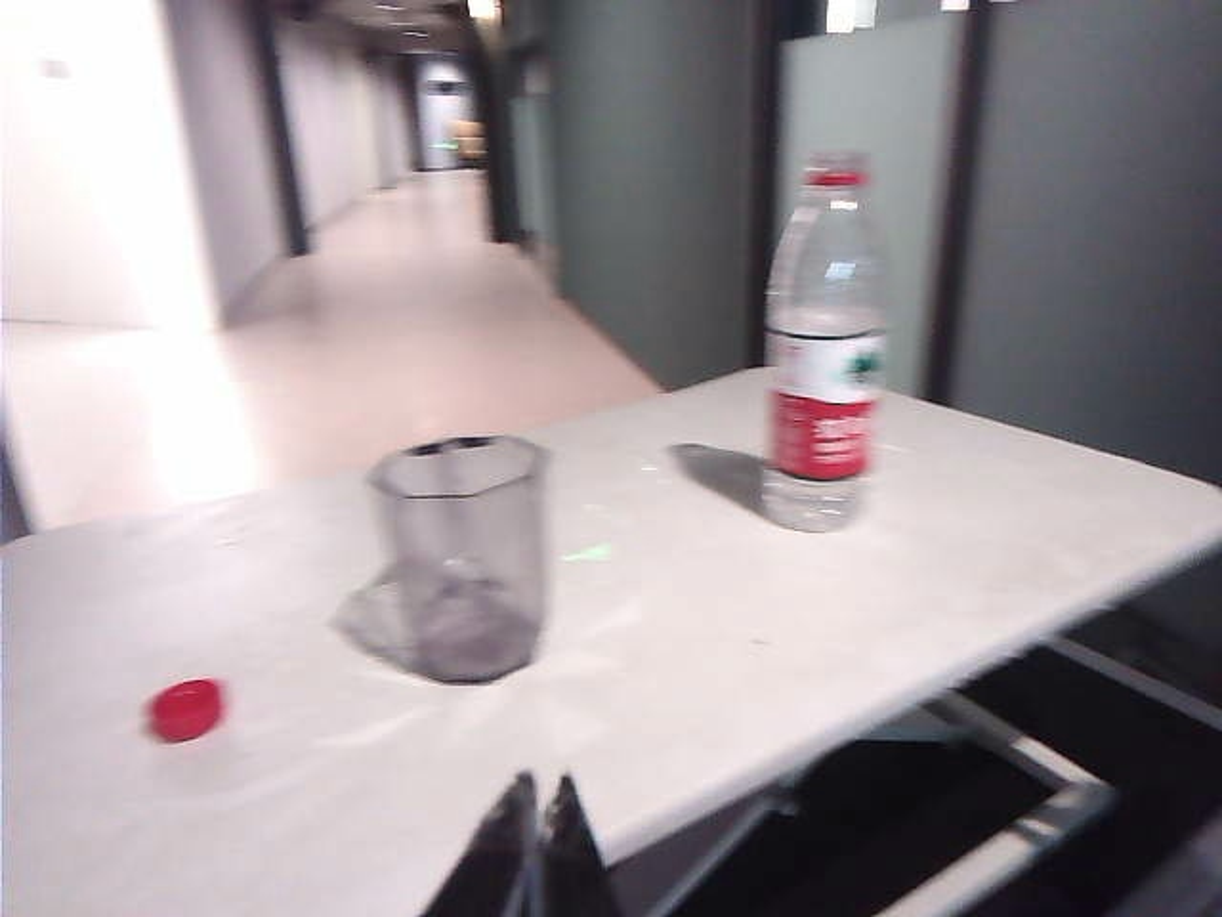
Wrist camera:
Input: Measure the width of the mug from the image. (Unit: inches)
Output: approximately 2.8 in
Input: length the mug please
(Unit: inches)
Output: approximately 4.8 in
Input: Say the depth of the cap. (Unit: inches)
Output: approximately 15.7 in
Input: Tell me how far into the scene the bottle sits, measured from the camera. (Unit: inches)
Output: approximately 20.1 in
